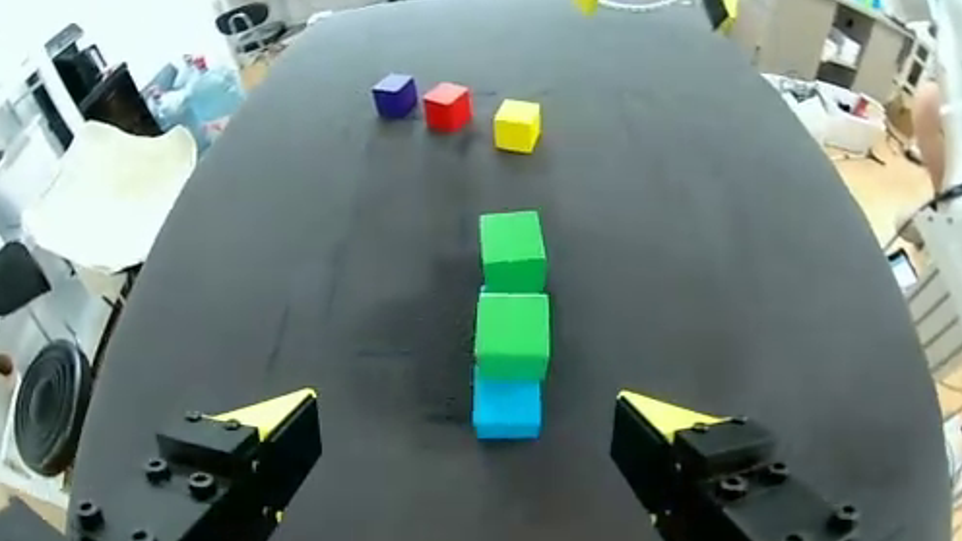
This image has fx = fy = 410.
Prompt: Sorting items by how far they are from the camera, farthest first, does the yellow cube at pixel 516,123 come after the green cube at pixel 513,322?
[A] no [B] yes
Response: A

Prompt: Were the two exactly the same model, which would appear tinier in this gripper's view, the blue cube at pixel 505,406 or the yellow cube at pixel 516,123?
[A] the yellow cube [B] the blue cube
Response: A

